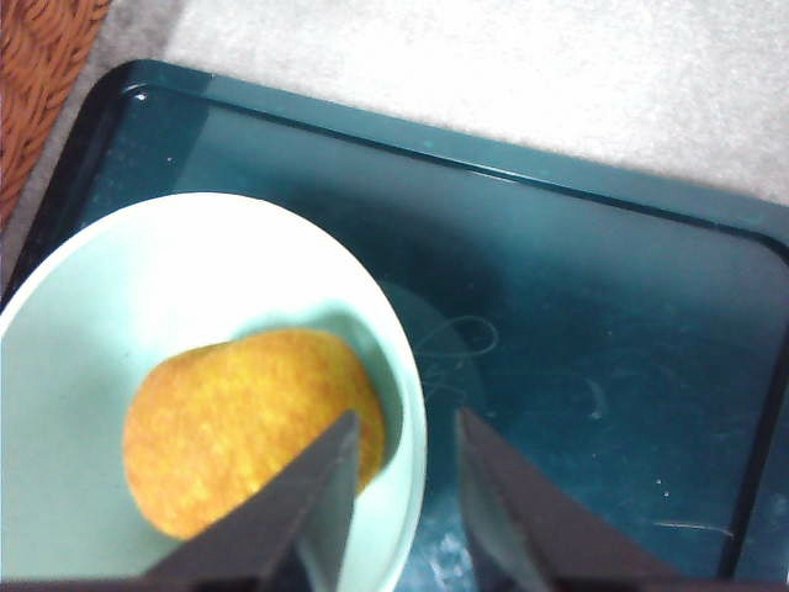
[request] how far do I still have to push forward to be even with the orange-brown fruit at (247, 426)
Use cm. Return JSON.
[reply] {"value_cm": 1.1}
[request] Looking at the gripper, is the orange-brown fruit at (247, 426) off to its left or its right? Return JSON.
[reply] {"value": "left"}
